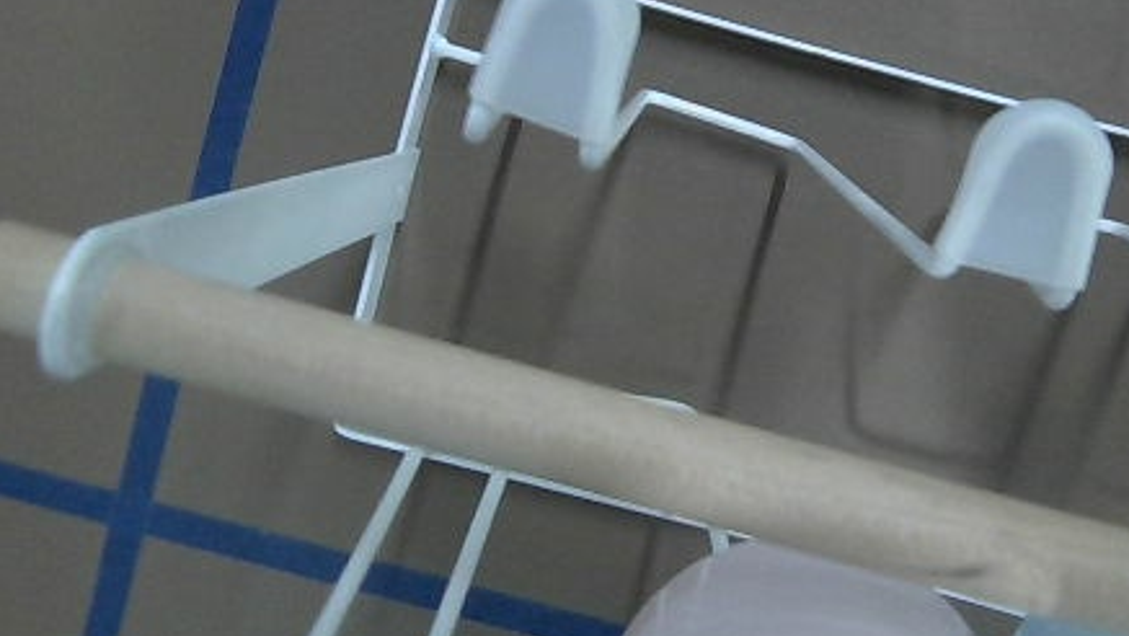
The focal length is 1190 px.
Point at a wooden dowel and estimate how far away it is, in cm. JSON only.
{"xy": [269, 350], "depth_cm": 15.0}
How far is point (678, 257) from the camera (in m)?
0.321
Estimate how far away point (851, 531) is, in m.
0.148
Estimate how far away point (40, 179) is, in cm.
32.3
